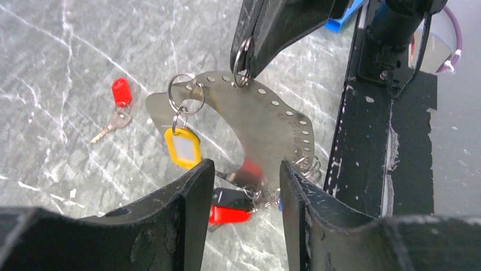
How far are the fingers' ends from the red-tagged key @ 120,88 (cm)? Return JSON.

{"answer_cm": 27.0}

